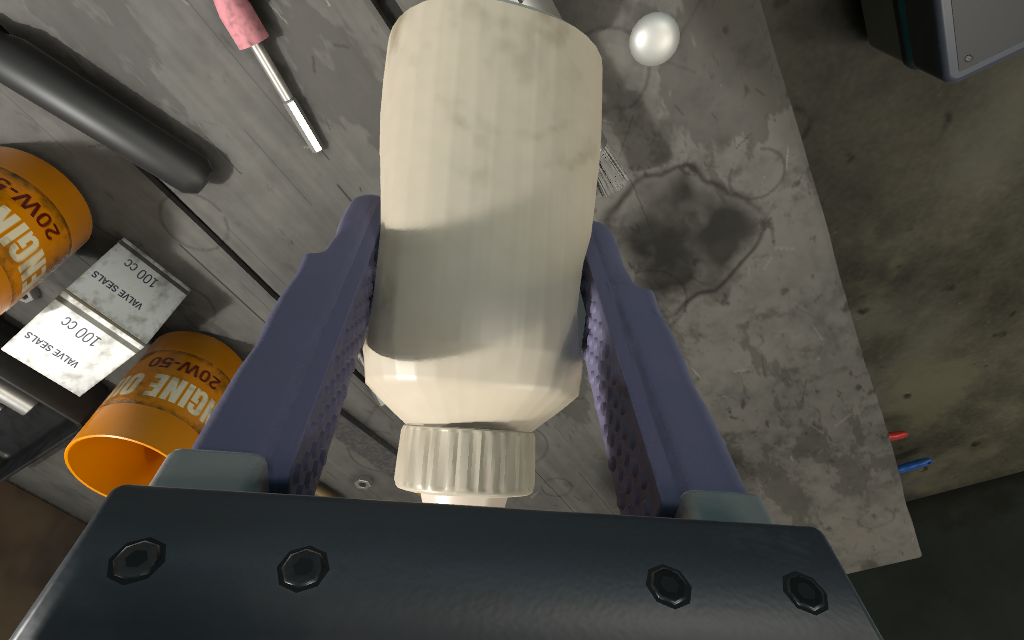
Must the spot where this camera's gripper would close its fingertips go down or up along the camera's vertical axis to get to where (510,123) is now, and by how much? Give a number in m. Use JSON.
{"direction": "up", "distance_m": 0.021}

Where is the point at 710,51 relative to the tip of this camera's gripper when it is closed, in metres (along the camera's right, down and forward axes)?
(0.109, -0.110, 0.118)

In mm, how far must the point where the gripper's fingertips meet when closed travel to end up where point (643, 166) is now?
188

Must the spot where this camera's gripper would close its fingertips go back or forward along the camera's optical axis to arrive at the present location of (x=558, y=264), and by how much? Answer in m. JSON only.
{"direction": "back", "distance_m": 0.035}

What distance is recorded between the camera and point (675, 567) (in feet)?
0.199

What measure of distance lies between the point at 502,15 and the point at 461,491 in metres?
0.114

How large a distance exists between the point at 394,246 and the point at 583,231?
46 millimetres

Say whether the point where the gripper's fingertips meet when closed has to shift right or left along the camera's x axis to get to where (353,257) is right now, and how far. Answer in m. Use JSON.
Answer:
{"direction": "left", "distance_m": 0.027}

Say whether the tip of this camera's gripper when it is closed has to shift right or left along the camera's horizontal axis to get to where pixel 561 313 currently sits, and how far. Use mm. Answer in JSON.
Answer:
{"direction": "right", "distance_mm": 20}

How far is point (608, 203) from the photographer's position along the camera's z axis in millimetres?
337

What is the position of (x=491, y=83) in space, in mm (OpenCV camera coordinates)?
(-5, -56, 133)

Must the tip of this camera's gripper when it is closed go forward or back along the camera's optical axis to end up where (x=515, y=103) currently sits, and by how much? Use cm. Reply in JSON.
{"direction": "back", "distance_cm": 3.2}

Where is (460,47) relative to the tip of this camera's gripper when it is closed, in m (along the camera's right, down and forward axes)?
(-0.003, -0.040, -0.032)

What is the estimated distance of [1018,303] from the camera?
1345 millimetres

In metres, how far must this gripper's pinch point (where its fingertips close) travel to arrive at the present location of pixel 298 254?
0.238

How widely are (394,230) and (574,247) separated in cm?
4.2

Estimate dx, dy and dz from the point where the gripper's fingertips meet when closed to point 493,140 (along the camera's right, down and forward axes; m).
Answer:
(0.005, -0.016, -0.036)

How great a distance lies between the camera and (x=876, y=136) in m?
1.107

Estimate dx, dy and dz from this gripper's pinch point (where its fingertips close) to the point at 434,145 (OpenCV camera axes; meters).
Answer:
(-0.009, -0.015, -0.037)

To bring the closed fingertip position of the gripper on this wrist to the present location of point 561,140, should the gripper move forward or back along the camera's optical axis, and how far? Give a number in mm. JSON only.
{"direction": "back", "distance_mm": 29}
